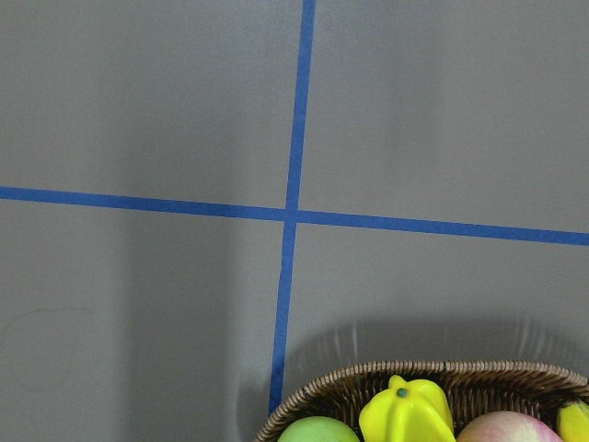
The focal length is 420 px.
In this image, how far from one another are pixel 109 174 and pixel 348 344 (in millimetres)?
237

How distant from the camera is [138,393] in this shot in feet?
1.141

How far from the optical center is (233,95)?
33.7 cm

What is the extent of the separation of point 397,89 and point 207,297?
0.225 meters

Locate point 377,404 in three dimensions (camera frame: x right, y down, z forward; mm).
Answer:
(56, 125, 287)

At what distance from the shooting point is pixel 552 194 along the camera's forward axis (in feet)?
1.117

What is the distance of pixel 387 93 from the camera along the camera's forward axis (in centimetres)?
33.7

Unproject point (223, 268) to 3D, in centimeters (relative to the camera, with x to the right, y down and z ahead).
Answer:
(-5.8, 4.0, 34.3)

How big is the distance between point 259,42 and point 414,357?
282 mm

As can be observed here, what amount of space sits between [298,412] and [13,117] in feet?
1.054

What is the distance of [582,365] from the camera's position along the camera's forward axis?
34.5cm

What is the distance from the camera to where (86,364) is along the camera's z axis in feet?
1.138

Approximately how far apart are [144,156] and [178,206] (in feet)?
0.158

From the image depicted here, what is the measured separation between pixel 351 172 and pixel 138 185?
171 millimetres

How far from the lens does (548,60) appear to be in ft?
1.100

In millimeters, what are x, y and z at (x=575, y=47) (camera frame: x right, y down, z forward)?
(223, -136, 334)

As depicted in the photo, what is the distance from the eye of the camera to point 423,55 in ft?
1.099

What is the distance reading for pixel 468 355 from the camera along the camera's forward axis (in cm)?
34.6
